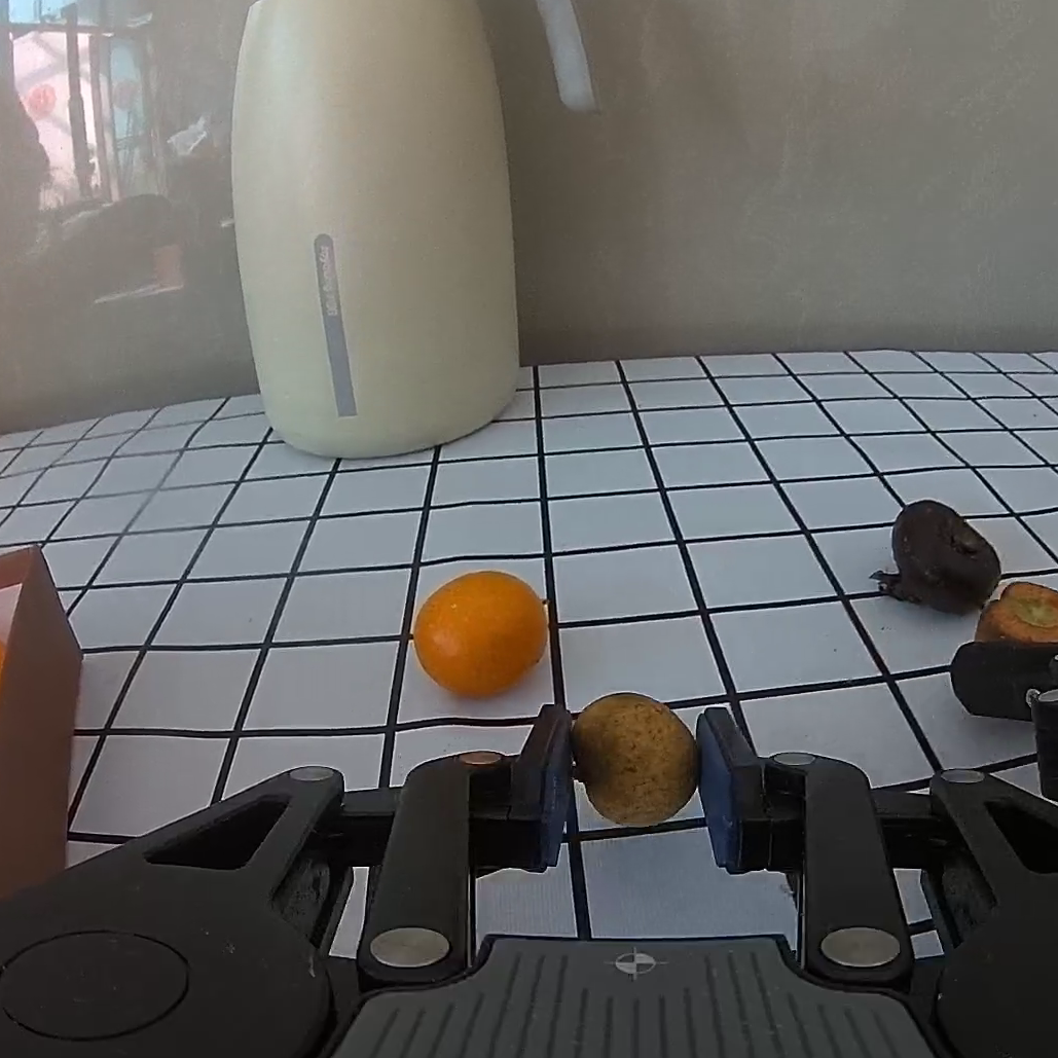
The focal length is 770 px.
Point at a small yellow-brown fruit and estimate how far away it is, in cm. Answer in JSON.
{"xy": [634, 758], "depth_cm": 13.6}
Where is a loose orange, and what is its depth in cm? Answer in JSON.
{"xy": [481, 631], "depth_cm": 19.8}
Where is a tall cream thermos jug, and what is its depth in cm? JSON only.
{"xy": [374, 242], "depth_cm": 28.8}
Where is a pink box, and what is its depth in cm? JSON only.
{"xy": [19, 715], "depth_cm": 14.8}
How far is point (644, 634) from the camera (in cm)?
23.7
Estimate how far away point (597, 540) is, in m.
0.283
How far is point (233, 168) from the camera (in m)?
0.284
